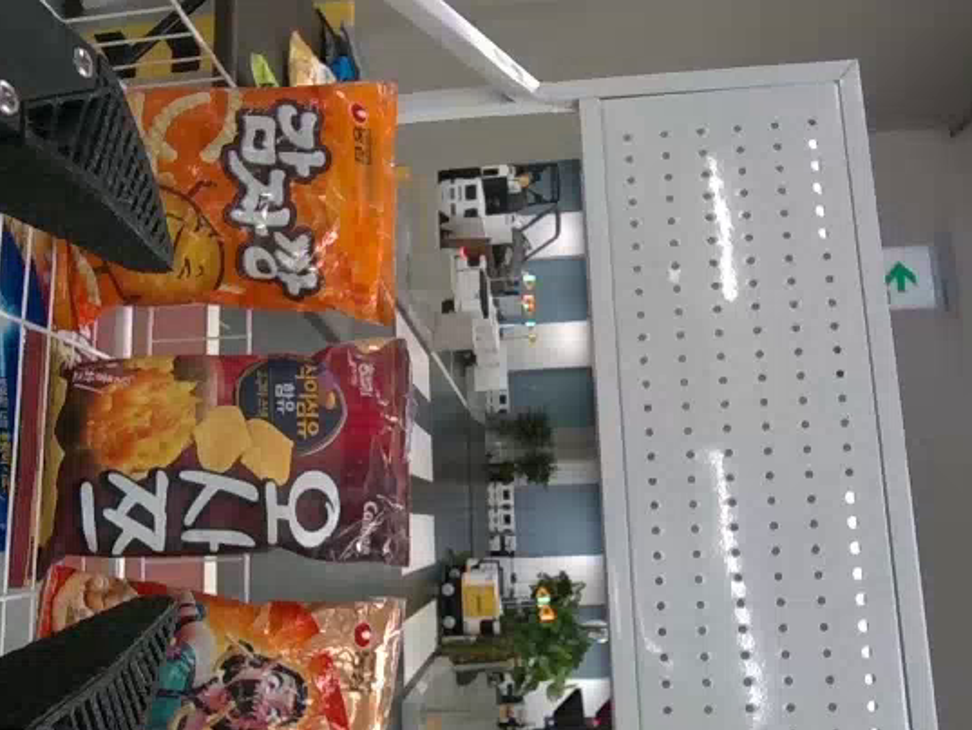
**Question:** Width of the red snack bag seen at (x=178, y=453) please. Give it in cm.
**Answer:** I'd estimate 12.1cm.

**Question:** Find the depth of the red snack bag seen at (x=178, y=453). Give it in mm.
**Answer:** Roughly 426mm.

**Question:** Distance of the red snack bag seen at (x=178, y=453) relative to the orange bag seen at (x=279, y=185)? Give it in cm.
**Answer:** About 18.6cm.

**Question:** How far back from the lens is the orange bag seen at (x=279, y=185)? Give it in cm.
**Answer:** Estimated at 46.6cm.

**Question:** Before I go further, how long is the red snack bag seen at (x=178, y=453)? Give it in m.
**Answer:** It measures roughly 0.220m.

